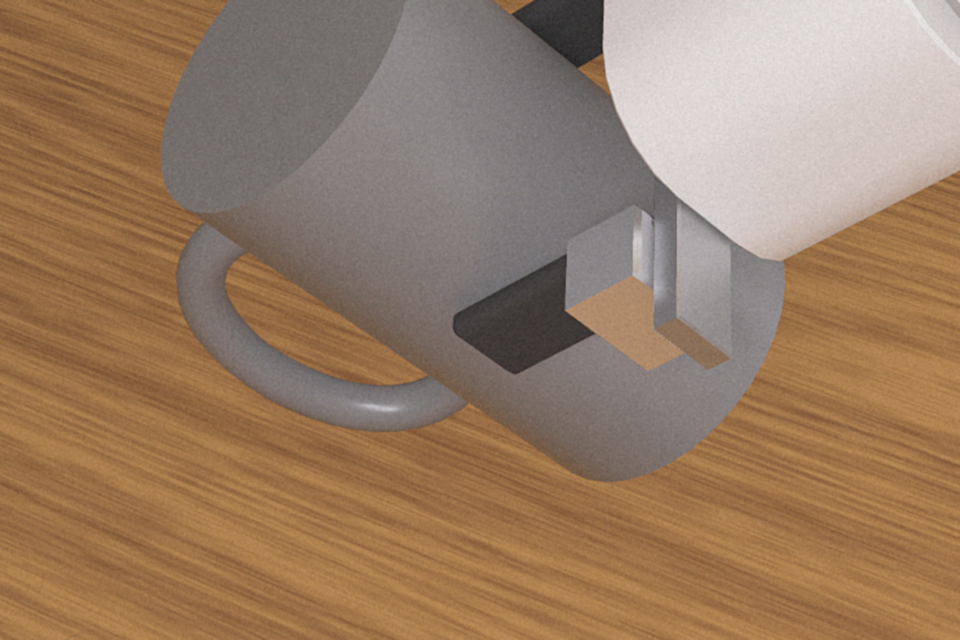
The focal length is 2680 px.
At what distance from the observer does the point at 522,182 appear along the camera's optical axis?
48.4cm

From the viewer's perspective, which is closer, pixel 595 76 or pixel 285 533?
pixel 285 533

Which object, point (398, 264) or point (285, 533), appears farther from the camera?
point (285, 533)

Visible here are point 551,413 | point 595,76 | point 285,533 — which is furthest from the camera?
point 595,76

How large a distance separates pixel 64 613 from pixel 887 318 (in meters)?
0.340

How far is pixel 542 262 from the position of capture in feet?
1.610

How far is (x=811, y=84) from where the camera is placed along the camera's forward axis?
0.441 metres

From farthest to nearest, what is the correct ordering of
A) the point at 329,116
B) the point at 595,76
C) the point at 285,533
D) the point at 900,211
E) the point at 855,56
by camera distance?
the point at 595,76 > the point at 900,211 > the point at 285,533 > the point at 329,116 > the point at 855,56

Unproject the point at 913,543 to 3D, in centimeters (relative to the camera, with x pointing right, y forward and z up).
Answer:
(15.2, 93.7, -7.8)

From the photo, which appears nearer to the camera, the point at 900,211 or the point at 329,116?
the point at 329,116

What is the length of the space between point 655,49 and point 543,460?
527 millimetres

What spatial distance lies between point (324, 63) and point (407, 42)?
1.9 cm

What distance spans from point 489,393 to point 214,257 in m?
0.060

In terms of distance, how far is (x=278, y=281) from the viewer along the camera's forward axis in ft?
3.471

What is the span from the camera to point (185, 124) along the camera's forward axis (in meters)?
0.503

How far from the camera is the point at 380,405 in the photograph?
55.8cm

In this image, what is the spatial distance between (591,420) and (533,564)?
41.7 cm

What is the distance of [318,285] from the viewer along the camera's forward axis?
0.493m

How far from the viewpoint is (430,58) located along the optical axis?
470 millimetres

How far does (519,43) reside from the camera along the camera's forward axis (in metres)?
0.491

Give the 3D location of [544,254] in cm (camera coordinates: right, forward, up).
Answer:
(1.2, 49.0, 1.2)

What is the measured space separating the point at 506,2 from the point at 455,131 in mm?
760

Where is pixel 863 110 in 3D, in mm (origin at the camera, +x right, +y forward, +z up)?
(63, 443, 35)
